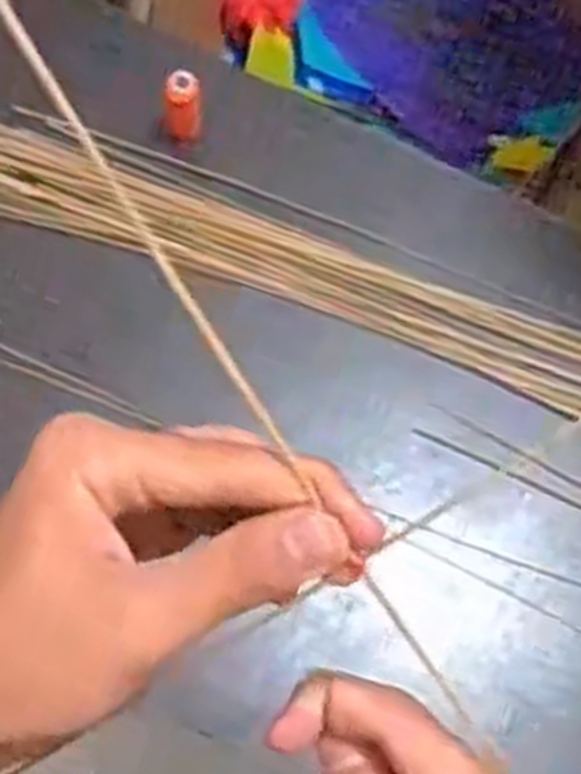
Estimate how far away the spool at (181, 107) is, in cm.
73.9
